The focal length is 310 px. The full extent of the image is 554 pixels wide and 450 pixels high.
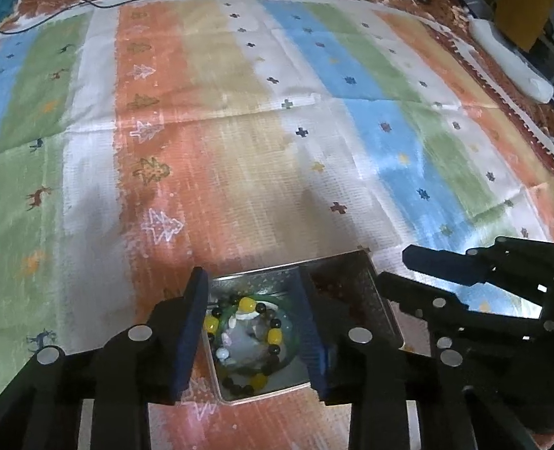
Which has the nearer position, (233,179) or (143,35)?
(233,179)

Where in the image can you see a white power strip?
(512, 65)

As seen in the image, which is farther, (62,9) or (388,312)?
(62,9)

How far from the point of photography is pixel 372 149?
397mm

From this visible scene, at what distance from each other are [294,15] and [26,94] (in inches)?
21.57

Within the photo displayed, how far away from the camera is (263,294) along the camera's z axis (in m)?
0.27

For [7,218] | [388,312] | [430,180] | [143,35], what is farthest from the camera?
[143,35]

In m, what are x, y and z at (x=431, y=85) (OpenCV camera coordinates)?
(0.324, -0.276, 0.538)

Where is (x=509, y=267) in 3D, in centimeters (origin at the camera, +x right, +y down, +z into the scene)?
(13.6, 2.7, 14.4)

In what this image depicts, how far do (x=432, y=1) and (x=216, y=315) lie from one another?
1.19m

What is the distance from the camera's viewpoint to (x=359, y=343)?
8.1 cm

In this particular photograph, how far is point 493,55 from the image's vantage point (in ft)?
2.45

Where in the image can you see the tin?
(377, 301)

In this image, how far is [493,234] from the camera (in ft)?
1.23

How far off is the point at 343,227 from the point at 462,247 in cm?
17.3

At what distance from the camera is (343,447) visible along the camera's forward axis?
0.21 meters

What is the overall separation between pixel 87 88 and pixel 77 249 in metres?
0.25

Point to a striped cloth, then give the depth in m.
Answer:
(224, 110), 0.378 m

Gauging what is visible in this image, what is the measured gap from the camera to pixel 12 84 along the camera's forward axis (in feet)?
1.08

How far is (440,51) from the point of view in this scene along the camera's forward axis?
0.67m
